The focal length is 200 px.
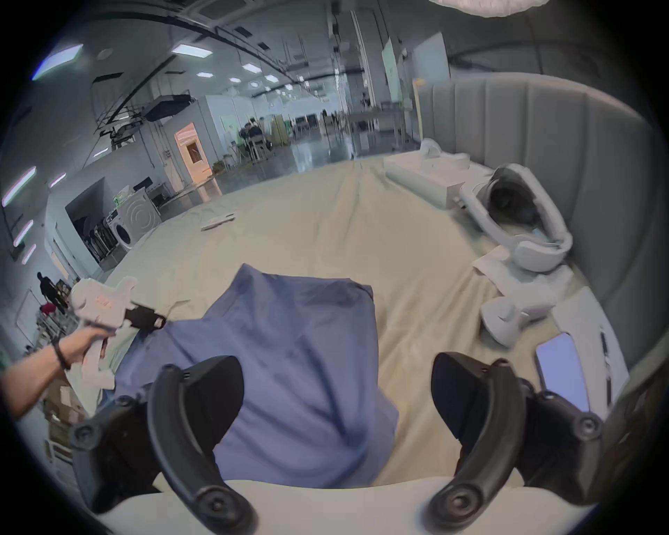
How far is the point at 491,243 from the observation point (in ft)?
0.973

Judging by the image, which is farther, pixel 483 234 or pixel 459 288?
pixel 483 234

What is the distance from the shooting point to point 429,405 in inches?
6.07

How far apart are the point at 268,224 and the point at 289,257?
0.616 ft

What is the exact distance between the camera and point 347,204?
1.643ft

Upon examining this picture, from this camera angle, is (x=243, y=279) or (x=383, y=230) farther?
(x=383, y=230)

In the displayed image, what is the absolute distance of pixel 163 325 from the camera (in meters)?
0.299

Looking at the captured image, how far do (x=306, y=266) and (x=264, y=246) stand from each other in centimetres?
14.2

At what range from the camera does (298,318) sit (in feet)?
0.857

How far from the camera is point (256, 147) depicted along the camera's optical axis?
4.839 meters

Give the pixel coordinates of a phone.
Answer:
[561,370]

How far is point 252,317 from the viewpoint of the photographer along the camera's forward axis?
283mm

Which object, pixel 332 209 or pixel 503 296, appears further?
pixel 332 209

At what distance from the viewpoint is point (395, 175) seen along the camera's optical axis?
1.727 ft

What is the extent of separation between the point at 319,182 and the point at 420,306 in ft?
1.952

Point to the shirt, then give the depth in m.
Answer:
[300, 361], 0.212 m

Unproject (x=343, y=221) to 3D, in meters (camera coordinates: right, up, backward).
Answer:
(0.021, 0.106, -0.444)

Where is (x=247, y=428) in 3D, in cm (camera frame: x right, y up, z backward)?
(-9.7, -18.1, -16.0)

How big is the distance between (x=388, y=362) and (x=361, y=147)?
12.395ft
